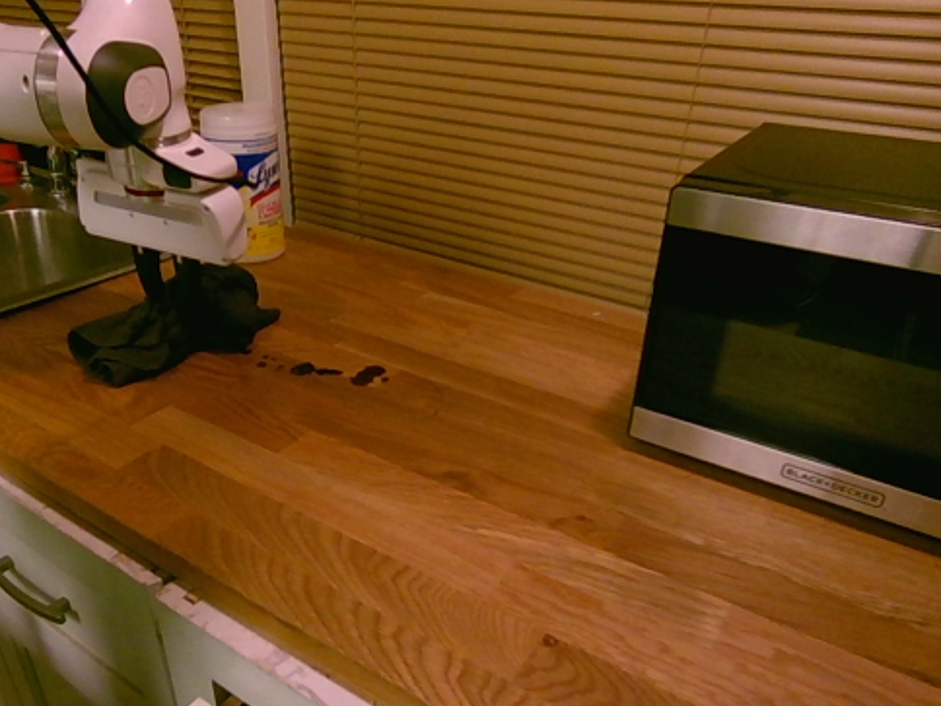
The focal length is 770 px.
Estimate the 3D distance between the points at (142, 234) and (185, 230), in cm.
6.0
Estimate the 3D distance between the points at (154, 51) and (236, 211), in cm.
15.9
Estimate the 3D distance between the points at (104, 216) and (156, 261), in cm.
7.0
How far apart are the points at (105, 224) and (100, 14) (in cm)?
23.6
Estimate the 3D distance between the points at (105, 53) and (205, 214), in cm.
17.7
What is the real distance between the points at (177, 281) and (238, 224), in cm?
11.0
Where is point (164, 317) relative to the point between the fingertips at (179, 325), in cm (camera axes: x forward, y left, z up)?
-0.6, 1.6, 0.8
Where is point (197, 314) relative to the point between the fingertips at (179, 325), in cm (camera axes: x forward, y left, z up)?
-1.5, -2.4, 1.2
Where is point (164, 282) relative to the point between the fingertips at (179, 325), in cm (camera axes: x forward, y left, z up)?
-2.1, 1.1, 4.6
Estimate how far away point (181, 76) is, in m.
0.720
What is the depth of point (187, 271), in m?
0.814
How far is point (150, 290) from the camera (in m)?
0.854
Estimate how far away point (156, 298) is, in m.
0.856
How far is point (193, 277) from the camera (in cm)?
82.6
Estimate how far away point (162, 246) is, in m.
0.802
